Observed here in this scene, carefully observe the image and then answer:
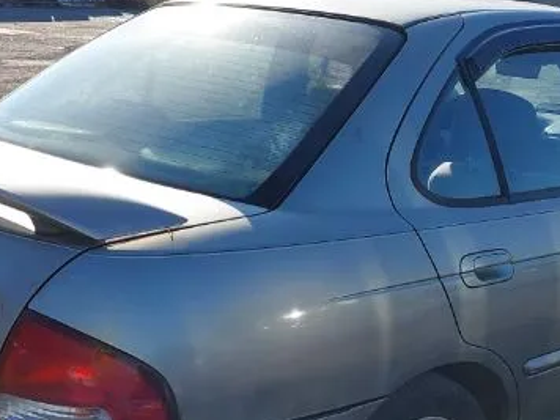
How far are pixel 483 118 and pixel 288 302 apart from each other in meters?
1.05

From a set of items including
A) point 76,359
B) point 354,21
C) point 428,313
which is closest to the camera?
point 76,359

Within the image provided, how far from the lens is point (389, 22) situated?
322 cm

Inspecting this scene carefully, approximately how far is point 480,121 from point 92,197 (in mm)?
1286

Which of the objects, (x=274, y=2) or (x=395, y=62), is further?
(x=274, y=2)

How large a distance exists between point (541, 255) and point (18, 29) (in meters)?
24.8

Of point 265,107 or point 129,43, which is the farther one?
point 129,43

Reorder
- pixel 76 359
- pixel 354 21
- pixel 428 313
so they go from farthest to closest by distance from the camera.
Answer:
pixel 354 21, pixel 428 313, pixel 76 359

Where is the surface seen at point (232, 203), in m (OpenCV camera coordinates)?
(-0.12, -0.01, 2.68)

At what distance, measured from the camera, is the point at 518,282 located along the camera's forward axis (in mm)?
3046

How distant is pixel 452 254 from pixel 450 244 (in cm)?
3

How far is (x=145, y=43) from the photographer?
359cm

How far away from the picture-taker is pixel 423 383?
2848mm

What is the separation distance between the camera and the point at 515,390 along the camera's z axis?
10.3 feet

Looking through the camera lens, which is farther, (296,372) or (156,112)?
(156,112)

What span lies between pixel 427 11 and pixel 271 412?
1432 mm

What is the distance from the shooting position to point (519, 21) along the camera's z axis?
11.3 ft

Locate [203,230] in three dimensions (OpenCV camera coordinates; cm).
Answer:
(-17, 5, 250)

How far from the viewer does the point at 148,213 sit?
96.3 inches

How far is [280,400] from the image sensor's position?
249 centimetres

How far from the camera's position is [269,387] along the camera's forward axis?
246cm

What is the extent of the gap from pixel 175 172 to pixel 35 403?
31.5 inches

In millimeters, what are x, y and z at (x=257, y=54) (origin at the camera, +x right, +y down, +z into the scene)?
(-67, -458, 3270)
